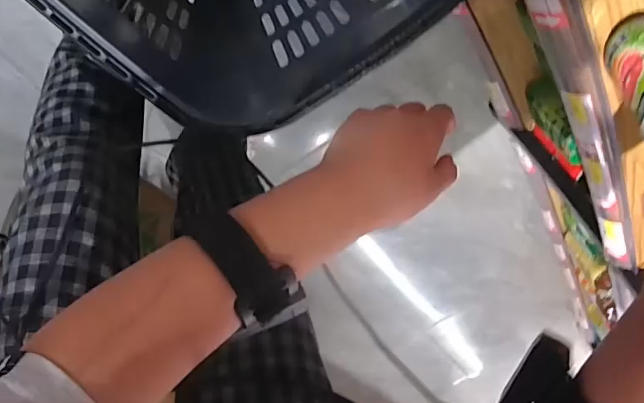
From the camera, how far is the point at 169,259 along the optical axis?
0.239 m

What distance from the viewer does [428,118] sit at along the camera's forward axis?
1.050 ft

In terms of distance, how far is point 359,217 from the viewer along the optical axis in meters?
0.271

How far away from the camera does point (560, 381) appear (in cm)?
33.0

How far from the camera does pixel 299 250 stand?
0.828 ft

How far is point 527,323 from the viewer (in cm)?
161.4

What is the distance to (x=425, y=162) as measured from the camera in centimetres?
30.4

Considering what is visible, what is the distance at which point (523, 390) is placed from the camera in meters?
0.336

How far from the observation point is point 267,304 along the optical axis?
10.05 inches
